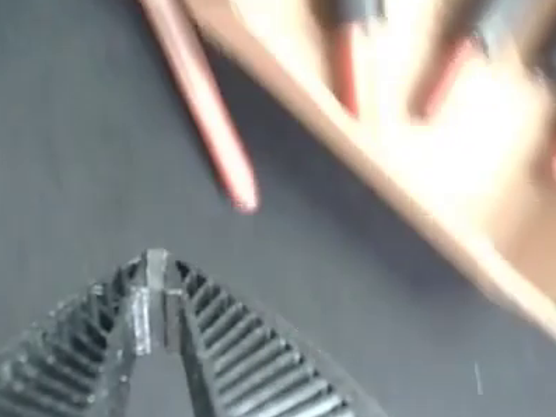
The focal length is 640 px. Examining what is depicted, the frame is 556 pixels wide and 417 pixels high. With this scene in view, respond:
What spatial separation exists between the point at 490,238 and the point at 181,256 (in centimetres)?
10.2

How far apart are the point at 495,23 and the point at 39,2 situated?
123 mm

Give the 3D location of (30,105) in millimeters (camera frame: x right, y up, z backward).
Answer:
(-60, 25, -150)

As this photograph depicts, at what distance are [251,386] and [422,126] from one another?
0.396 ft

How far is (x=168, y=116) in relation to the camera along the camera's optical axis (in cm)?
16.3

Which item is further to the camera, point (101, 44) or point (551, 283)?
point (551, 283)

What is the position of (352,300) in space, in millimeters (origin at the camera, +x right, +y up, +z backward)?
(22, -28, -197)

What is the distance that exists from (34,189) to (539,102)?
156 millimetres

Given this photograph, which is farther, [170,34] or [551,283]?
[551,283]

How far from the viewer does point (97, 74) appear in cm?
15.4

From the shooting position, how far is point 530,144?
0.695ft

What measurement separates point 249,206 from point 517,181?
0.092 metres

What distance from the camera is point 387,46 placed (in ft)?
0.598

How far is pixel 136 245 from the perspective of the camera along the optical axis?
0.169 metres

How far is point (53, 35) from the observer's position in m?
0.148

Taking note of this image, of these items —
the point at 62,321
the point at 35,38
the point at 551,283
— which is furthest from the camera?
the point at 551,283

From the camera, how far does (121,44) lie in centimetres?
15.4

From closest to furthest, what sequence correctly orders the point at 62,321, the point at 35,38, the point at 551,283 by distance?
the point at 62,321, the point at 35,38, the point at 551,283

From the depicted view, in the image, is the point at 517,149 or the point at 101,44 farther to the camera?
the point at 517,149

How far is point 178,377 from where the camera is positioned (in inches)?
7.19

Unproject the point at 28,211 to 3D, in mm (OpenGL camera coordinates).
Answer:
(-63, -1, -156)

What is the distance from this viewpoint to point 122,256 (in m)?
0.168

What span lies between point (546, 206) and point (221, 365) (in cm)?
15.4
